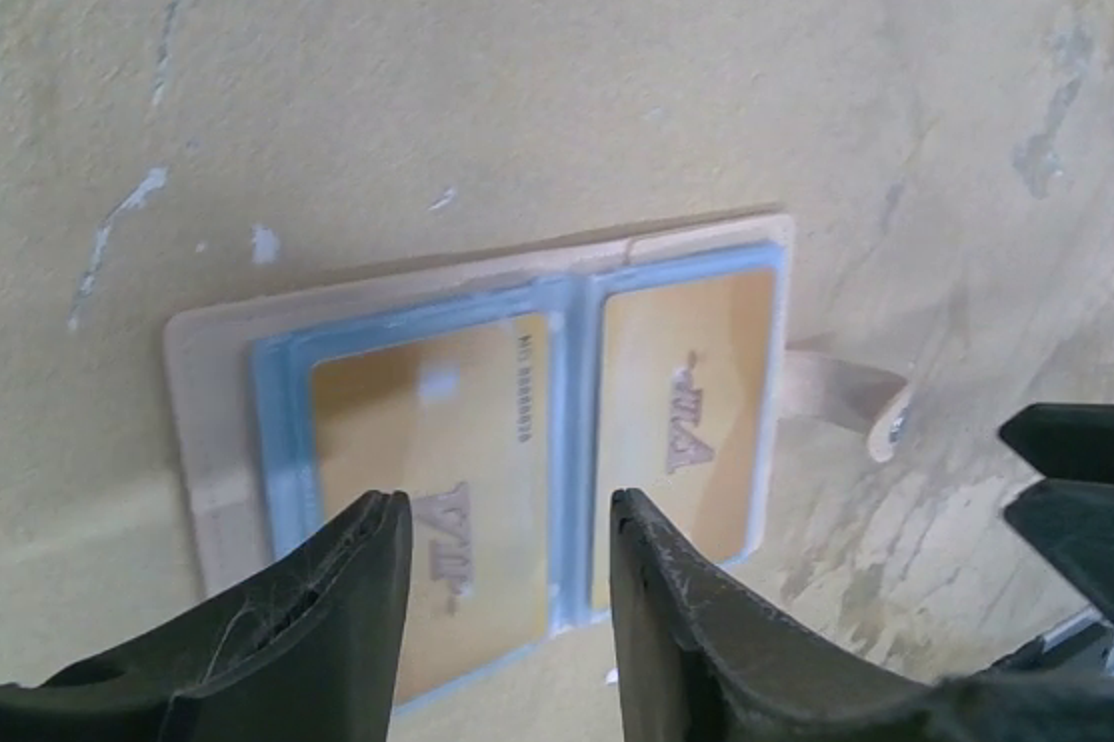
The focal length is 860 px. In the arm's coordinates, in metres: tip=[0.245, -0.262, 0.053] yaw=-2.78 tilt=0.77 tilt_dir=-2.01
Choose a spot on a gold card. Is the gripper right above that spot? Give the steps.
Gold card: pixel (431, 405)
Spot straight below the gripper: (405, 433)
Error right in the image ≈ 0.006 m
Error up in the image ≈ 0.005 m
Image right, in the arm's axes = (cos(yaw), sin(yaw)) = (cos(-2.78), sin(-2.78)) = (-0.935, -0.354)
Image up, in the arm's axes = (-sin(yaw), cos(yaw)) = (0.354, -0.935)
Move = error right × image right + error up × image up = 0.006 × (-0.935, -0.354) + 0.005 × (0.354, -0.935) = (-0.004, -0.007) m
Goal = tip + move = (0.245, -0.262) + (-0.004, -0.007) = (0.241, -0.269) m
Length of the move = √((-0.004)² + (-0.007)²) = 0.008 m
Lined up (within 0.02 m)? 0.008 < 0.02, so yes
